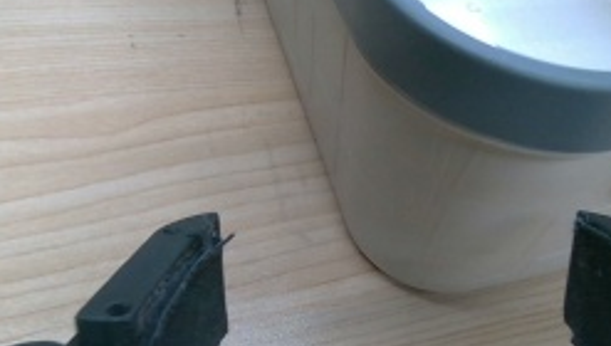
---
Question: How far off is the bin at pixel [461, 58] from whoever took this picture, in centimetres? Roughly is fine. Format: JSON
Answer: {"value_cm": 8}

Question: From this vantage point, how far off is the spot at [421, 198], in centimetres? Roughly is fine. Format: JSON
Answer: {"value_cm": 12}

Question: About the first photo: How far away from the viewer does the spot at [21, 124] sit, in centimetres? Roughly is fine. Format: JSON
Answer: {"value_cm": 19}

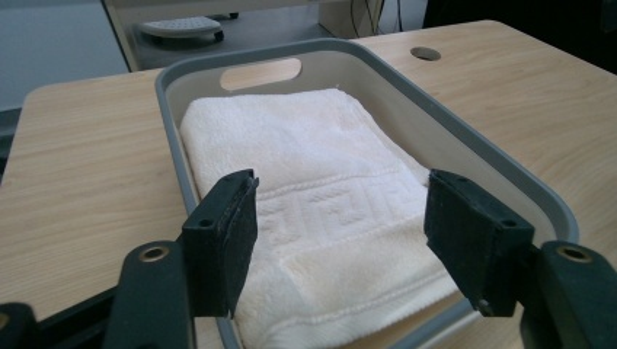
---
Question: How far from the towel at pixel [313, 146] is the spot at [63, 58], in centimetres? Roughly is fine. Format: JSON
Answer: {"value_cm": 131}

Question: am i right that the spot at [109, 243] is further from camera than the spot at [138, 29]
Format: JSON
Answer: {"value": false}

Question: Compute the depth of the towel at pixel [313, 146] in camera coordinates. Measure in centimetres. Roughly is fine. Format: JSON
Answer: {"value_cm": 25}

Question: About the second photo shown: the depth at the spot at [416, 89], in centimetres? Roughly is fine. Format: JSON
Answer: {"value_cm": 26}

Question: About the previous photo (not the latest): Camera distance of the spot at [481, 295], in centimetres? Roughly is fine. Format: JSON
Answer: {"value_cm": 16}

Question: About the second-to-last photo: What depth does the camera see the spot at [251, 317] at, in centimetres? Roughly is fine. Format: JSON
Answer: {"value_cm": 15}

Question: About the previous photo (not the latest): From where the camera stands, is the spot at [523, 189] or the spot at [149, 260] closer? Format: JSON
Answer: {"value": "spot at [149, 260]"}

